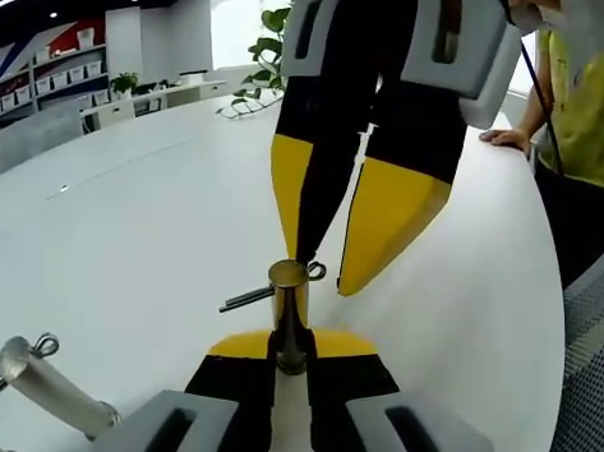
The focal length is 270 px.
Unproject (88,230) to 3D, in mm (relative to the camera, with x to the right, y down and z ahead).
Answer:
(-216, 8, 212)

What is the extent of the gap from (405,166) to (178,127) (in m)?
0.662

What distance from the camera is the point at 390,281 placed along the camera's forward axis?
0.168 meters

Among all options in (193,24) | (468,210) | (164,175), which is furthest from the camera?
(193,24)

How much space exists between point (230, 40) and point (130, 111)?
1.856m

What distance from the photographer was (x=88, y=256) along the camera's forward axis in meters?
0.180

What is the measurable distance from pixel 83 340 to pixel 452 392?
209mm

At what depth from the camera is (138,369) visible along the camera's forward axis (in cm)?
10.8

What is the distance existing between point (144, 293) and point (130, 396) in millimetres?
76

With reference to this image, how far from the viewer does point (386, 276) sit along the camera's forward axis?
0.564ft

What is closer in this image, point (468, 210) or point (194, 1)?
point (468, 210)

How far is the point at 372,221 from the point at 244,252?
0.455 ft

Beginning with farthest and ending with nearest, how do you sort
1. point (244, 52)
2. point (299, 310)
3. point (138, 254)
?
1. point (244, 52)
2. point (138, 254)
3. point (299, 310)

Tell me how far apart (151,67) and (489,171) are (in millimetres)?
5501

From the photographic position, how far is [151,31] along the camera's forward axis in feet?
11.561

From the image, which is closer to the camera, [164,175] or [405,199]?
[405,199]

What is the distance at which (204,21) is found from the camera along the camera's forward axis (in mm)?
3105

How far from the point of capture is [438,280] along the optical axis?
166 mm

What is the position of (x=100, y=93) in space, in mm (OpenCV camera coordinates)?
(-3442, -2236, 3241)

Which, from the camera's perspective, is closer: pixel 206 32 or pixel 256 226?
pixel 256 226

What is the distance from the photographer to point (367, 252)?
75 millimetres

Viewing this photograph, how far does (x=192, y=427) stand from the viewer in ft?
0.154

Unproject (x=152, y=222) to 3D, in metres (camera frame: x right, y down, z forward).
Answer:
(-0.140, -0.002, 0.226)
